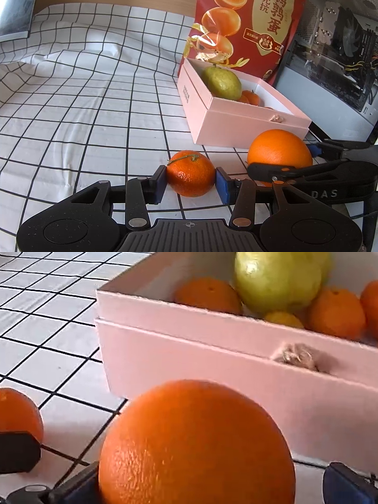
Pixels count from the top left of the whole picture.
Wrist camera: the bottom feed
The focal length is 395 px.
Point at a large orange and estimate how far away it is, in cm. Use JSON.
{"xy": [195, 472], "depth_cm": 10.0}
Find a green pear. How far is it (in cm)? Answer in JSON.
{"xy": [280, 266], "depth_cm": 23.2}
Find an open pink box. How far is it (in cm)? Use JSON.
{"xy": [191, 335], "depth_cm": 17.8}
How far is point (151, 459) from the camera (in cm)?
10.2
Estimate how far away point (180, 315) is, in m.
0.175
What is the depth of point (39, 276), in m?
0.385
